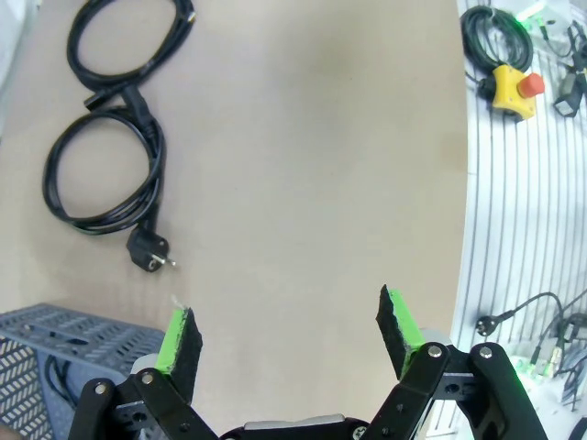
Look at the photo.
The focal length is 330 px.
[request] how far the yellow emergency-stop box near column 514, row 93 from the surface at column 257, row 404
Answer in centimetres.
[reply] Looks like 59.4 centimetres.
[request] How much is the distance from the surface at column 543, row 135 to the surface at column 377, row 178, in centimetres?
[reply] Estimated: 44.0 centimetres.
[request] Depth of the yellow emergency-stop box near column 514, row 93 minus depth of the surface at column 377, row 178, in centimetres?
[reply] The yellow emergency-stop box near column 514, row 93 is 9.9 centimetres farther back.
